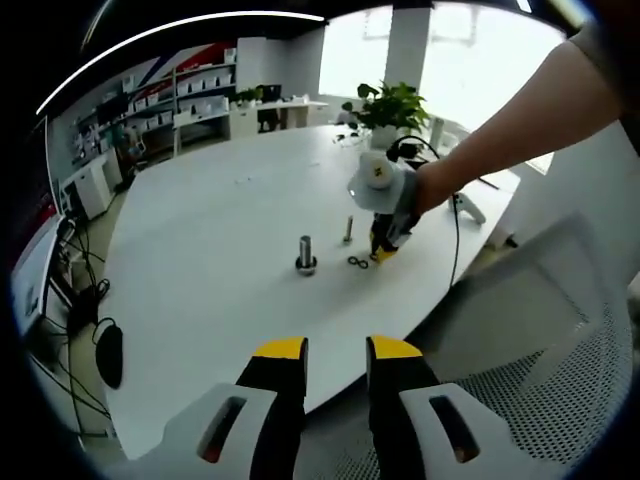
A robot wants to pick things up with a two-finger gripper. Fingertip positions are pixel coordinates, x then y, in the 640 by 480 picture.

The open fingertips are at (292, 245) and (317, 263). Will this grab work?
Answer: Yes

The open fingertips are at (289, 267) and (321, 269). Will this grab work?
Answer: No

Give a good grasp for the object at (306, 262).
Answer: [[290, 253], [320, 255]]

